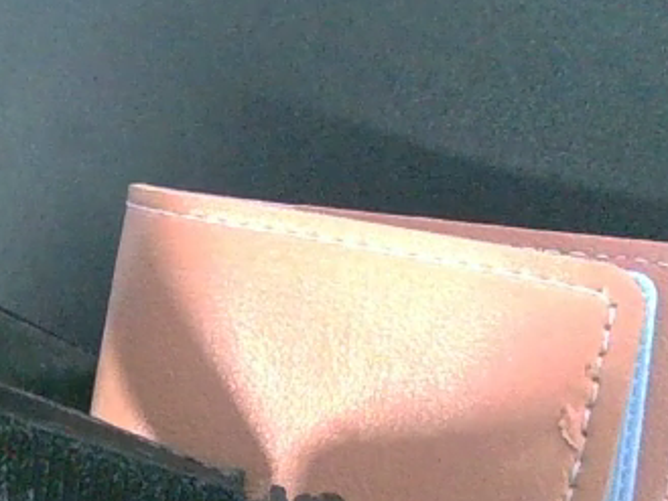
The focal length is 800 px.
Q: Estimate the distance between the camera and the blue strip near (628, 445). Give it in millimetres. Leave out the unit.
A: 87
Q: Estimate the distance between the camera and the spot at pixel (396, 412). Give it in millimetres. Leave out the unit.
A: 95
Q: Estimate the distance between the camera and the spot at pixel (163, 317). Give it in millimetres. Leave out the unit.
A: 106
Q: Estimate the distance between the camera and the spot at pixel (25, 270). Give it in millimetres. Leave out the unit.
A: 133
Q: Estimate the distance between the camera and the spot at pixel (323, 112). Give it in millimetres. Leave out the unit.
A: 114
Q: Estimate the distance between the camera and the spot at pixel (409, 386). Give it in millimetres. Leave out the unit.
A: 95
